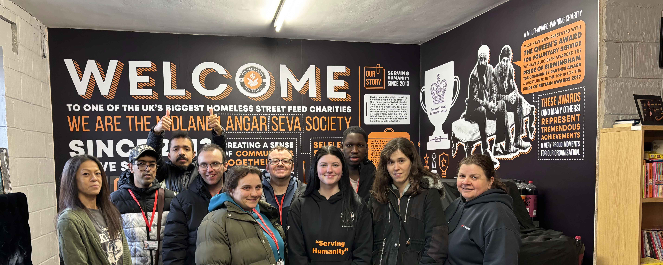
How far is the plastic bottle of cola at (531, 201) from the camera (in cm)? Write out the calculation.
Opposite edges: (530, 180), (532, 217)
Actual span ≈ 32.3 cm
Span in pixels = sqrt((532 - 530)^2 + (217 - 180)^2) = 37 px
Focal length ≈ 380 px
Distance from the camera = focal length * actual span / span in pixels = 380 * 32.3 / 37 = 331.7 cm
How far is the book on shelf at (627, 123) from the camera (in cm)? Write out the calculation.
Opposite edges: (613, 124), (639, 122)
Actual span ≈ 18.9 cm
Span in pixels = sqrt((639 - 613)^2 + (124 - 122)^2) = 26 px
Distance from the camera = focal length * actual span / span in pixels = 380 * 18.9 / 26 = 276.2 cm
